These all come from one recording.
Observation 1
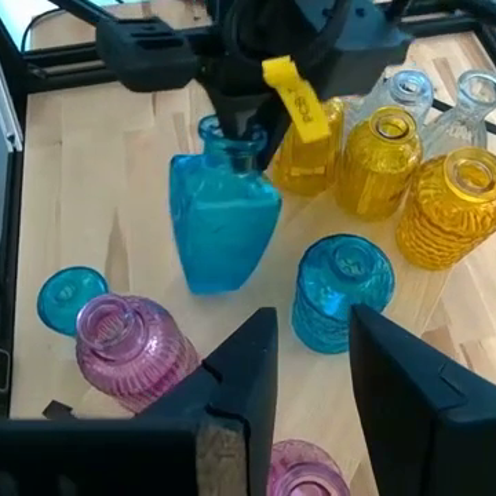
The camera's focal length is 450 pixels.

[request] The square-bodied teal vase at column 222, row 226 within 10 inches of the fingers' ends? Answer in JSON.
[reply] {"answer": true}
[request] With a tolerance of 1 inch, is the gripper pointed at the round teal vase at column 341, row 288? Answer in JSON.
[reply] {"answer": false}
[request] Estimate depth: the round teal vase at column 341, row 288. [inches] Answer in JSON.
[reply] {"answer_in": 11.0}
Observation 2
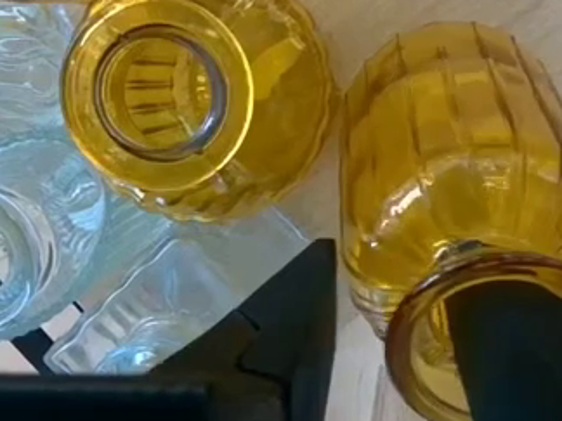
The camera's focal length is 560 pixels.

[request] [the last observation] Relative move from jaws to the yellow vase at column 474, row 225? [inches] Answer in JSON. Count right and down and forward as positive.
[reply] {"right_in": 0.5, "down_in": -0.5, "forward_in": -0.3}
